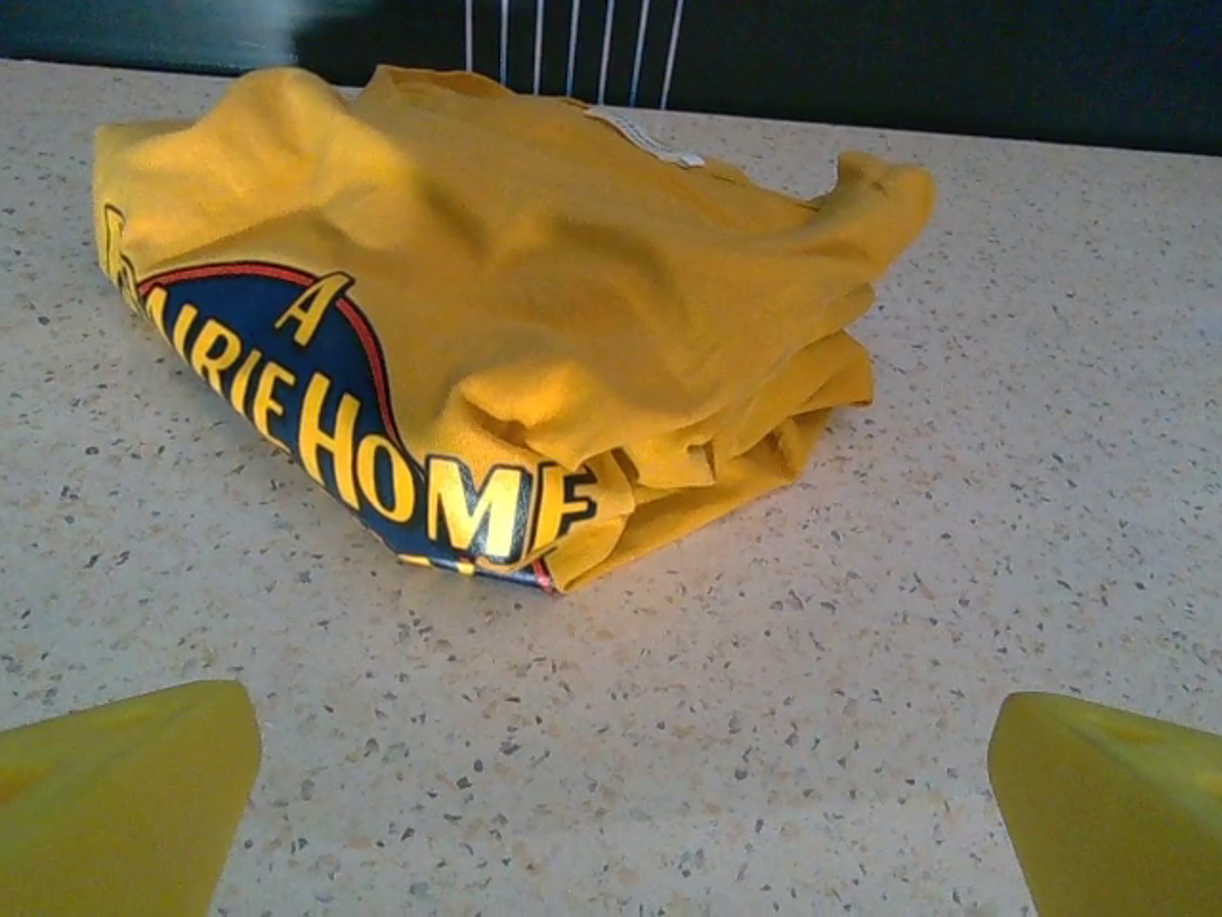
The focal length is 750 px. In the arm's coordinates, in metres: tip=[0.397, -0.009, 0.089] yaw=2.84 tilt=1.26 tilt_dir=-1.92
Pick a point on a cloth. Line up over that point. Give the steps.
Cloth: pixel (537, 333)
Going straight down, the gripper lands at: (567, 901)
Error right in the image: about -0.018 m
Error up in the image: about 0.106 m
Image right, in the arm's axes = (cos(yaw), sin(yaw)) = (cos(2.84), sin(2.84)) = (-0.955, 0.297)
Image up, in the arm's axes = (-sin(yaw), cos(yaw)) = (-0.297, -0.955)
Move = error right * image right + error up * image up = -0.018 * (-0.955, 0.297) + 0.106 * (-0.297, -0.955) = (-0.014, -0.107) m
Target = tip + move = (0.397, -0.009) + (-0.014, -0.107) = (0.383, -0.116) m
Distance to move = sqrt((-0.014)^2 + (-0.107)^2) = 0.108 m
Lined up already (within 0.02 m)? 0.108 >= 0.02, so no
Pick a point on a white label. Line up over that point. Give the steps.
White label: pixel (638, 138)
Going straight down, the gripper lands at: (567, 901)
Error right in the image: about 0.007 m
Error up in the image: about 0.207 m
Image right, in the arm's axes = (cos(yaw), sin(yaw)) = (cos(2.84), sin(2.84)) = (-0.955, 0.297)
Image up, in the arm's axes = (-sin(yaw), cos(yaw)) = (-0.297, -0.955)
Move = error right * image right + error up * image up = 0.007 * (-0.955, 0.297) + 0.207 * (-0.297, -0.955) = (-0.068, -0.196) m
Target = tip + move = (0.397, -0.009) + (-0.068, -0.196) = (0.329, -0.205) m
Distance to move = sqrt((-0.068)^2 + (-0.196)^2) = 0.207 m
Lined up already (within 0.02 m)? 0.207 >= 0.02, so no
